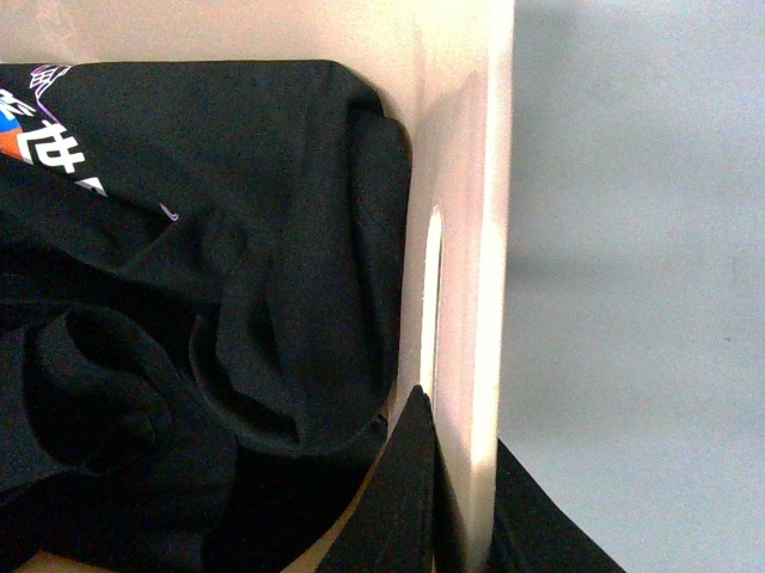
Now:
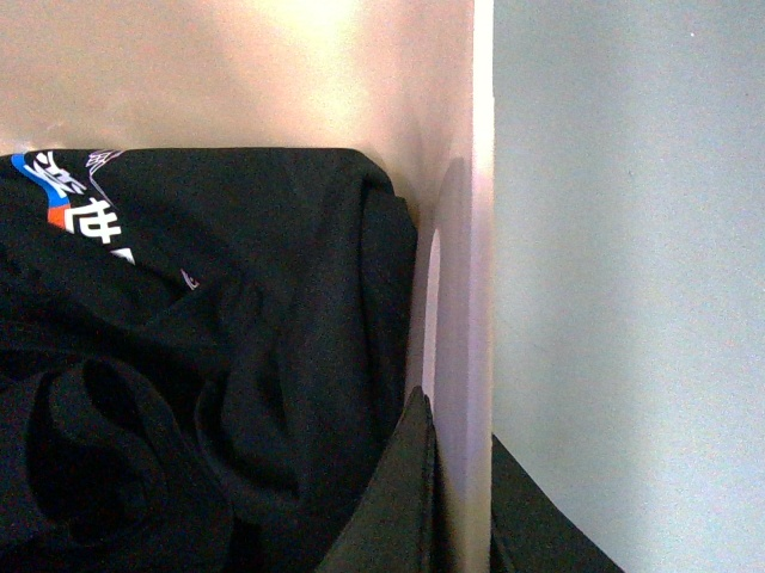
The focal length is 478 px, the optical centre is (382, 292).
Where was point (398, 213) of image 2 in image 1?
moved
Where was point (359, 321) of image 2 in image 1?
moved
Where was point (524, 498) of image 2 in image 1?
on the gripper
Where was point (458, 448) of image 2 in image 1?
on the gripper
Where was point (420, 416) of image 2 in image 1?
on the gripper
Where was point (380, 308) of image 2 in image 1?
moved
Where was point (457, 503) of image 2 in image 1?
on the gripper
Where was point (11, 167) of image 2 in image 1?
out of view
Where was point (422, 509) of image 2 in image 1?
on the gripper
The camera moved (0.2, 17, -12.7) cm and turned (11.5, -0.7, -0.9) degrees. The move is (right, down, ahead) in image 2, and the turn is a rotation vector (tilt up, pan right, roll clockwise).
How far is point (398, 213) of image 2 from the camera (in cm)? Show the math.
Same point in image 1: it moved, so can't triangulate
Depth ≈ 19.1 cm
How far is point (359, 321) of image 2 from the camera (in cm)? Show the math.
Same point in image 1: it moved, so can't triangulate
Depth ≈ 17.6 cm
